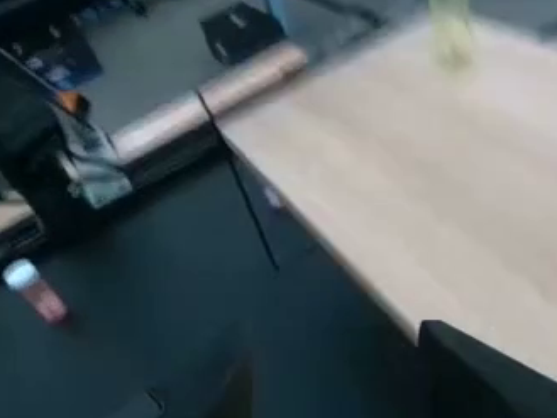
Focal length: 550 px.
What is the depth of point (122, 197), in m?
0.617
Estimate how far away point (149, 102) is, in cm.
283.8
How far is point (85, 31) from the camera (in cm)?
398.1
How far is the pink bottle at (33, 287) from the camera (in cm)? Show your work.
Actual size ≈ 6.8 cm
Edge pixels: (10, 265), (63, 317)
Size in pixels = √((63 - 10)² + (317 - 265)²) = 74 px
Distance from the camera = focal length · actual size / size in pixels = 550 · 6.8 / 74 = 50.5 cm
